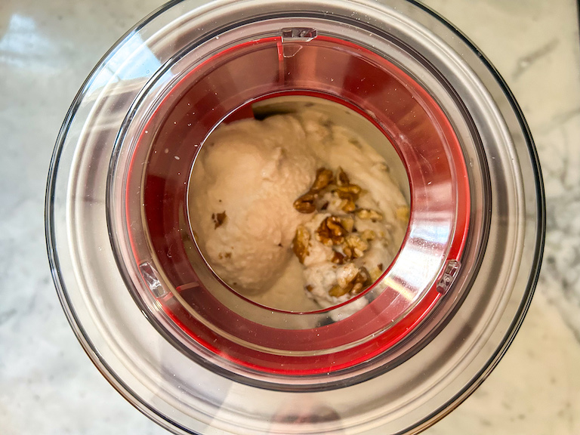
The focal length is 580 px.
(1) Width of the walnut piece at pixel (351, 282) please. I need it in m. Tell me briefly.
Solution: About 0.013 metres, judging by the image.
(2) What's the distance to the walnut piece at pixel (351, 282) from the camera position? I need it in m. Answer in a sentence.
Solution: I'd estimate 0.252 metres.
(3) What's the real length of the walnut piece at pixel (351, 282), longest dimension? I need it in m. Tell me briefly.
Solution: 0.020 metres, roughly.
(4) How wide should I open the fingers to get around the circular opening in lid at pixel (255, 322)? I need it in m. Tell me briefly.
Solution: Maybe 0.141 metres.
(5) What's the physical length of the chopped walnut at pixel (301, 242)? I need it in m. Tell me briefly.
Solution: Somewhere around 0.016 metres.
